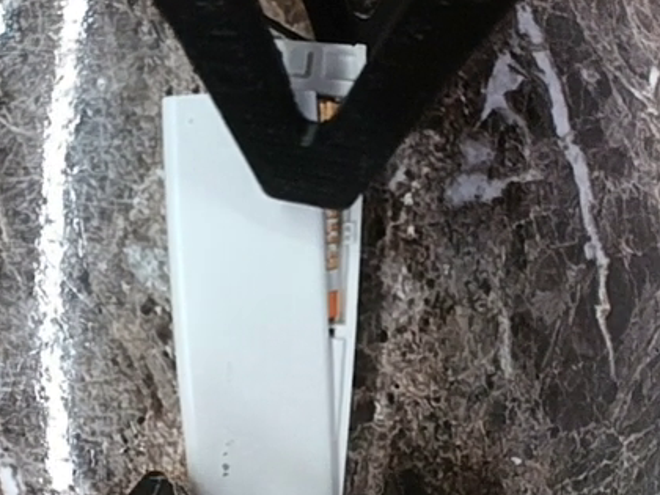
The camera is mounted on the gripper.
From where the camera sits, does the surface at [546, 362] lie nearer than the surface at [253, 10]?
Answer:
No
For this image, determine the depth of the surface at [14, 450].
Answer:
About 11.5 centimetres
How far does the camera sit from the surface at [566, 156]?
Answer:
About 13.5 centimetres
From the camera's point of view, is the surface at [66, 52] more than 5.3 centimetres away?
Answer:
Yes
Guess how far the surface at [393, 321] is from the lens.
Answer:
About 12.9 centimetres
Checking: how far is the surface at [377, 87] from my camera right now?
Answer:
About 6.6 centimetres
